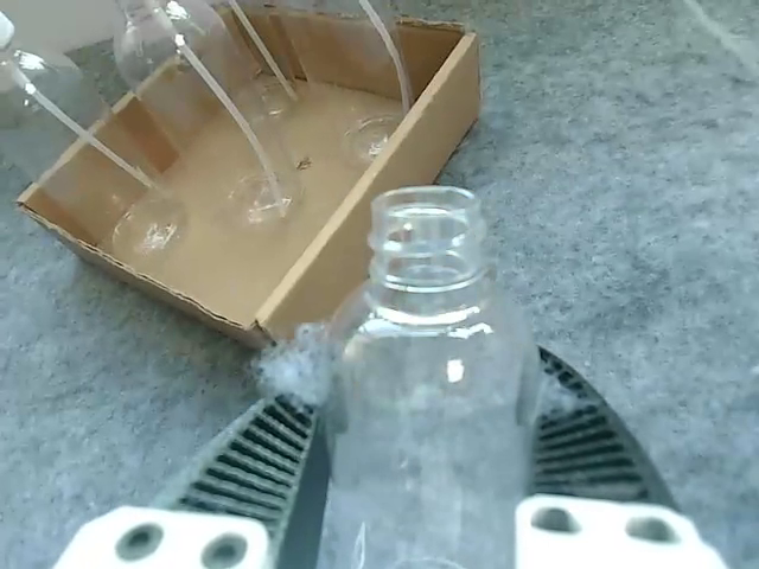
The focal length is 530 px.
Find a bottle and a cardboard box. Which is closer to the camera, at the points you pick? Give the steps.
Bottle: at (53, 112), depth ≈ 20.3 cm
Cardboard box: at (259, 283), depth ≈ 22.7 cm
Compare the depths: 20.3 < 22.7
Closer to the camera: bottle
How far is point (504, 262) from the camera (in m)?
0.203
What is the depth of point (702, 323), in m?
0.172
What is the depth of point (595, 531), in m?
0.073
